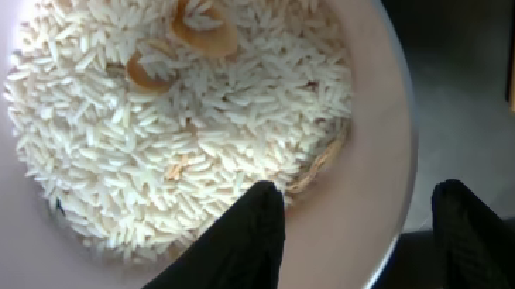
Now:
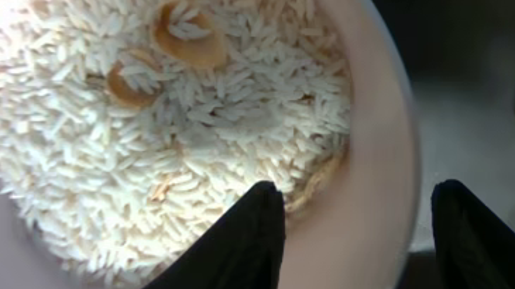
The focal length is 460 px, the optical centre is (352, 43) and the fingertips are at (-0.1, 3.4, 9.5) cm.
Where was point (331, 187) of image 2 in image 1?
[334, 167]
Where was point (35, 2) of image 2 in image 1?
out of view
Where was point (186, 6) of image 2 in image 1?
out of view
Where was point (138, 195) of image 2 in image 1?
[156, 174]
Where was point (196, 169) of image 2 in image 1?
[209, 151]
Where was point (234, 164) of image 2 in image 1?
[244, 146]
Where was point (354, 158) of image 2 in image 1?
[356, 141]
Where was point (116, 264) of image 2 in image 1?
[134, 241]
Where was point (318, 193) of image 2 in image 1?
[321, 174]
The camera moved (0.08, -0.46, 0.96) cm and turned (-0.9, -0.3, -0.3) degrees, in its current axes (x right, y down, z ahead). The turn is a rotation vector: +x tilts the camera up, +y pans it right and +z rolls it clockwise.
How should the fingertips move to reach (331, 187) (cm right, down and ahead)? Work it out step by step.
In image 1: (334, 167)
Lens distortion: small
With the camera's turn undone = (334, 167) rotated by (0.9, 0.3, 0.3) degrees = (336, 159)
Disparity in y = 159 - 187 = -28 px
Pixels from centre = 159 - 43 = 116 px
Depth = (focal length * move down - pixels from centre * move ahead) / disparity = (460 * (-0.46) - 116 * 0.96) / (-28) = (-211.6 - 111.36) / (-28) = -322.96 / (-28) = 11.5 cm
Right of the camera = (x - centre x) * depth / focal length = (331 - 352) * 11.5 / 460 = -0.5 cm
Down from the camera = (y - centre y) * depth / focal length = (187 - 43) * 11.5 / 460 = 3.6 cm
From the fingertips = (right, down, depth) - fingertips = (-0.5, 3.6, 11.5) - (-0.1, 3.4, 9.5) = (-0.4, 0.2, 2.0) cm
Between the fingers? no
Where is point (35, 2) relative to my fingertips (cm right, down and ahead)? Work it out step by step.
In image 1: out of view, so can't triangulate
Depth by eye: about 11.0 cm
Right of the camera = (x - centre x) * depth / focal length = (35 - 352) * 11.0 / 460 = -7.6 cm
Down from the camera = (y - centre y) * depth / focal length = (2 - 43) * 11.0 / 460 = -1.0 cm
From the fingertips = (right, down, depth) - fingertips = (-7.6, -1.0, 11.0) - (-0.1, 3.4, 9.5) = (-7.5, -4.4, 1.5) cm
Between the fingers? no
